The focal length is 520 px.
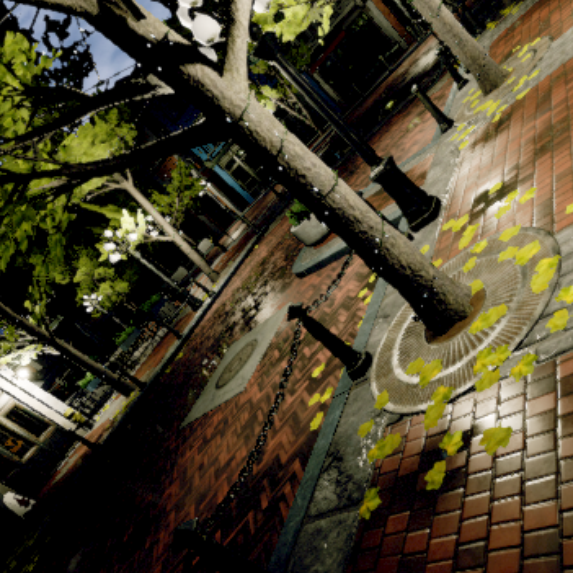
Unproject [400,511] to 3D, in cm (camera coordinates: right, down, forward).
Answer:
(67, 133, 296)

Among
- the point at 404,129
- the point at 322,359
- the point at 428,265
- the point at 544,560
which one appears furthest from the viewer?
the point at 404,129

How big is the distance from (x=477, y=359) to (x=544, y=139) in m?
2.96

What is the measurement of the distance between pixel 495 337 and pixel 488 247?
123 centimetres

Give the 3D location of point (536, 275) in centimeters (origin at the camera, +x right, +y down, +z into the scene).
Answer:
(173, -8, 340)

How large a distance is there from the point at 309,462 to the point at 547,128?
4.11m

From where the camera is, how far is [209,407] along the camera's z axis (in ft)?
28.0

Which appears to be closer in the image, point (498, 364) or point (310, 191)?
point (498, 364)

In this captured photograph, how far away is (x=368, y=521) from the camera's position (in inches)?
124

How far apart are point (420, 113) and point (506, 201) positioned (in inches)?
329

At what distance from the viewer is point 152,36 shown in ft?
10.7

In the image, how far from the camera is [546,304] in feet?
10.2

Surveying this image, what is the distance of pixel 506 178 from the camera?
5.08 meters

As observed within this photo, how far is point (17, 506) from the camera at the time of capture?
15607mm

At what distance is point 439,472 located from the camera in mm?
2849

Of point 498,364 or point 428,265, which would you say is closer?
point 498,364

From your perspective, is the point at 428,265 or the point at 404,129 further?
the point at 404,129

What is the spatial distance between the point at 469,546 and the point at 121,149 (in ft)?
56.5

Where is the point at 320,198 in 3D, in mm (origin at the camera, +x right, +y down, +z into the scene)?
(248, -594, 3581)

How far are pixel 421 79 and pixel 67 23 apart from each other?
10.5 metres

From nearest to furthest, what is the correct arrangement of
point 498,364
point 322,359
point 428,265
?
point 498,364 → point 428,265 → point 322,359

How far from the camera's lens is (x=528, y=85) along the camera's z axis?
6607 mm

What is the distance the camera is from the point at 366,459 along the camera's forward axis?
3591mm
